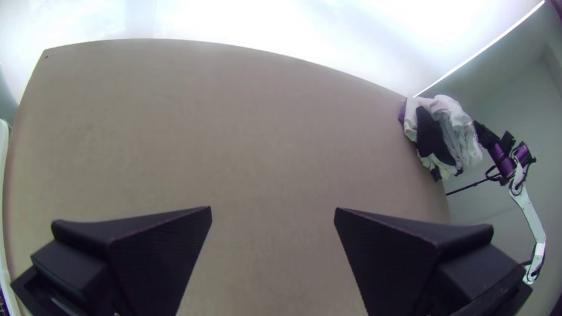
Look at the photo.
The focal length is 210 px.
**Question:** Can you tell how far the spot at (257, 295) is from the camera?
[1] 0.140m [2] 0.425m [3] 0.080m [4] 0.244m
**Answer:** 4

**Question:** Depth estimate for the spot at (289, 300), please.
[1] 0.260m [2] 0.408m
**Answer:** 1

**Question:** Of the spot at (201, 175) and the spot at (229, 109), which is a longer way from the camera?
[1] the spot at (229, 109) [2] the spot at (201, 175)
**Answer:** 1

**Question:** Depth of the spot at (212, 34) from the viewer?
[1] 0.100m [2] 0.046m [3] 0.471m [4] 0.217m
**Answer:** 3

**Question:** Camera-to-spot at (322, 12) range?
[1] 0.238m [2] 0.688m [3] 0.483m [4] 0.339m
**Answer:** 3

**Question:** distance from camera to the spot at (370, 156)?
[1] 0.464m [2] 1.495m [3] 1.012m [4] 0.685m
**Answer:** 1

